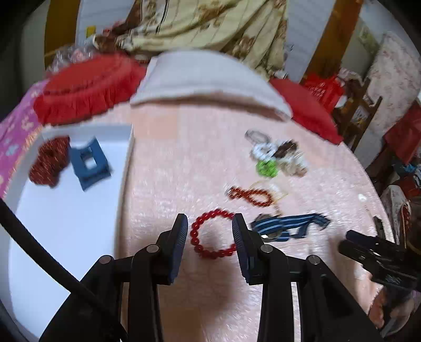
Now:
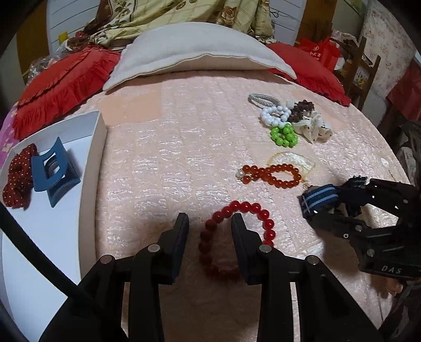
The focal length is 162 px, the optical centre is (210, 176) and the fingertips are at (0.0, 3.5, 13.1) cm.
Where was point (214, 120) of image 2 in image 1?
[216, 149]
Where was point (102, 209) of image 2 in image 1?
[128, 200]
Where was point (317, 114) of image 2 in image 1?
[300, 153]
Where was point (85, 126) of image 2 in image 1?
[119, 135]
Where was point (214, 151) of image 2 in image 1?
[213, 173]
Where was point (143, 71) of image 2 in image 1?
[166, 94]
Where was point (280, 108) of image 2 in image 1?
[269, 145]
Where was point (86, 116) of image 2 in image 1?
[121, 128]
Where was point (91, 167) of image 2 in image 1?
[125, 169]
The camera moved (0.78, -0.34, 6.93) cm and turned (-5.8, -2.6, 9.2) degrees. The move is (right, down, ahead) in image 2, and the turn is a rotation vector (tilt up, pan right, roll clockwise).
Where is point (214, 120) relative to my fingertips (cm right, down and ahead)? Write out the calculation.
In image 1: (216, 149)
Lens distortion: too large to triangulate
Depth by eye ≈ 20.2 cm
Right of the camera ≈ 0.4 cm
Down from the camera ≈ -7.3 cm
Offset = (right, down, depth) − fingertips = (0.4, -7.3, 20.2) − (0.0, 3.5, 13.1) = (0.4, -10.8, 7.1) cm
Between the fingers? no
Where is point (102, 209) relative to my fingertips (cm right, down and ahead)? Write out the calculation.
In image 1: (128, 200)
Lens distortion: too large to triangulate
Depth by eye ≈ 11.8 cm
Right of the camera ≈ -9.6 cm
Down from the camera ≈ 2.9 cm
Offset = (right, down, depth) − fingertips = (-9.6, 2.9, 11.8) − (0.0, 3.5, 13.1) = (-9.6, -0.6, -1.3) cm
Between the fingers? no
